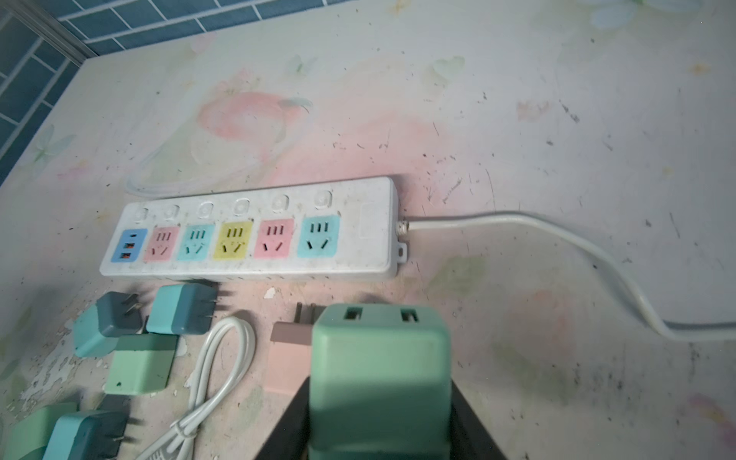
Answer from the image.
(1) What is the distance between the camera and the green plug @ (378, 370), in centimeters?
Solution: approximately 7.0 centimeters
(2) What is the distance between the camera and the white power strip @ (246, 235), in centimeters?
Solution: approximately 23.2 centimeters
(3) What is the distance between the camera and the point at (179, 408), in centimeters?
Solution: approximately 22.1 centimeters
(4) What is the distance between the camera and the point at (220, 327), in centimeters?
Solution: approximately 22.9 centimeters
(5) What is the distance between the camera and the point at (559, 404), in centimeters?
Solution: approximately 16.5 centimeters
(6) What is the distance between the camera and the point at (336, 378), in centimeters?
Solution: approximately 7.0 centimeters
